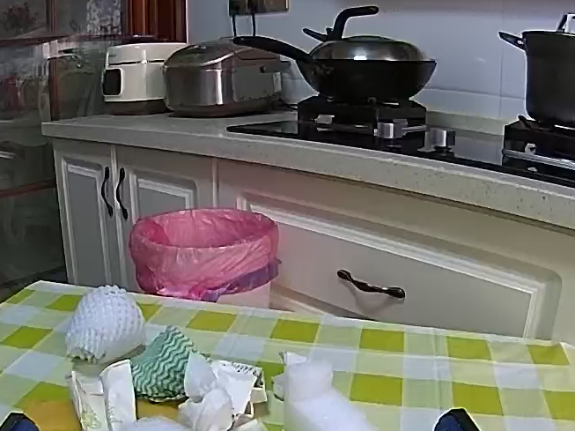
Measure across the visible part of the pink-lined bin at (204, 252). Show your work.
True size ~ 24.2 cm
Edges: (127, 252), (278, 255)
Size in the image = sqrt((278 - 127)**2 + (255 - 252)**2) = 151 px
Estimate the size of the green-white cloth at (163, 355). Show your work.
True size ~ 7.4 cm
Edges: (151, 403), (171, 327)
Size in the image = sqrt((171 - 151)**2 + (403 - 327)**2) = 79 px
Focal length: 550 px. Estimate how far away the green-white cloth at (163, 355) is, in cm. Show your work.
Distance = focal length * true size / size in the image = 550 * 7.4 / 79 = 51.5 cm
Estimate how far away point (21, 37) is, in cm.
157.3
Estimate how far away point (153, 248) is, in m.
0.82
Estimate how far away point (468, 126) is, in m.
1.20
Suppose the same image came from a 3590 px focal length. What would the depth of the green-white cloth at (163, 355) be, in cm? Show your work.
Distance = focal length * true size / size in the image = 3590 * 7.4 / 79 = 336.3 cm
